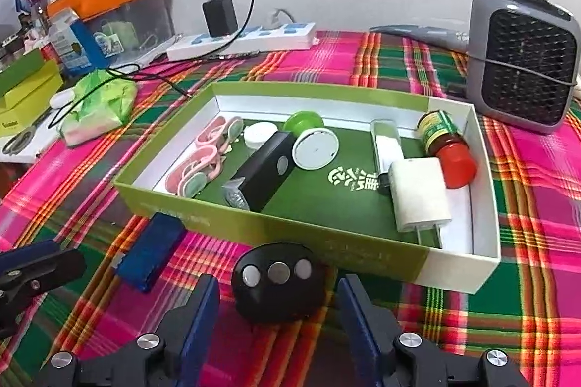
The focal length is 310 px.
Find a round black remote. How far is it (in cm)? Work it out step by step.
Position in the image: (278, 288)
Opposite edges: (232, 289), (326, 277)
Span in pixels = sqrt((326 - 232)**2 + (289 - 277)**2) = 95 px
Actual span ~ 4.7 cm
Depth = focal length * actual span / span in pixels = 310 * 4.7 / 95 = 15.3 cm
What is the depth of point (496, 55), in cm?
18.8
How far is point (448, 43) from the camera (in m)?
0.353
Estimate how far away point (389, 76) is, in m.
0.311
